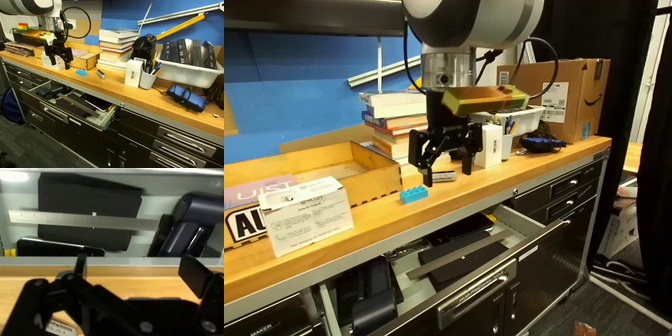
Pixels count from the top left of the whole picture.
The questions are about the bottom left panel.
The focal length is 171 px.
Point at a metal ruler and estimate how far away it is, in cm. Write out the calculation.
Position in the image: (83, 221)
Endpoints: (9, 215), (157, 225)
Apparent span = √((157 - 9)² + (225 - 215)²) = 148 px
Actual span ≈ 30.8 cm
Distance from the camera = focal length × actual span / apparent span = 171 × 30.8 / 148 = 35.6 cm
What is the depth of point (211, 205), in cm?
33.6
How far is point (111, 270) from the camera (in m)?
0.304
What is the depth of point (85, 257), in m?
0.148
